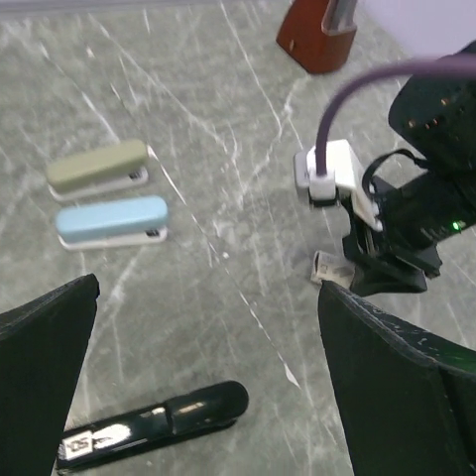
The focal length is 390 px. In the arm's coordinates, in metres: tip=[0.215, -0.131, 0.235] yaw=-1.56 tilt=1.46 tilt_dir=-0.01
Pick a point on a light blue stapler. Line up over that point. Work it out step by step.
Light blue stapler: pixel (129, 222)
Spot straight below the gripper: (152, 400)
Gap right in the image ~ -0.042 m
Gap up in the image ~ 0.146 m
Image right, in the arm's axes = (cos(yaw), sin(yaw)) = (cos(-1.56), sin(-1.56)) = (0.011, -1.000)
Image up, in the arm's axes = (-sin(yaw), cos(yaw)) = (1.000, 0.011)
Move = gap right * image right + gap up * image up = -0.042 * (0.011, -1.000) + 0.146 * (1.000, 0.011) = (0.146, 0.044) m
Target = tip + move = (0.215, -0.131) + (0.146, 0.044) = (0.361, -0.087) m
Length of the move = sqrt(0.146**2 + 0.044**2) = 0.152 m
Lined up already (within 0.02 m)? 0.152 >= 0.02, so no
